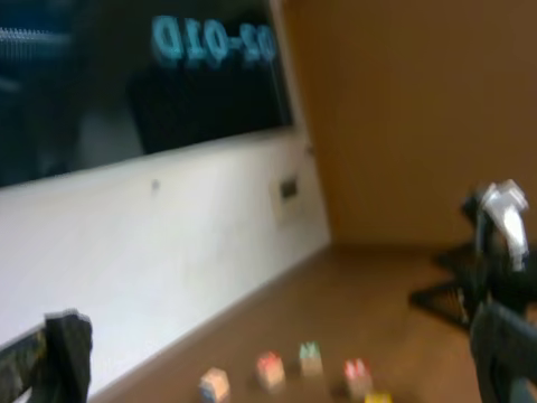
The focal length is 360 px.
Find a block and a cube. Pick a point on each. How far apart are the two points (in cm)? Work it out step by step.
Block: pixel (215, 381), depth ≈ 56.4 cm
Cube: pixel (309, 356), depth ≈ 57.6 cm
Offset across the image ≈ 15.1 cm
Depth offset = 57.6 − 56.4 = 1.2 cm
Straight-line distance = √(offset across the image² + depth offset²) = √(15.1² + 1.2²) = 15.1 cm
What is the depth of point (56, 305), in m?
0.602
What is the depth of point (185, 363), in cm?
69.8
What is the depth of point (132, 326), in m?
0.699
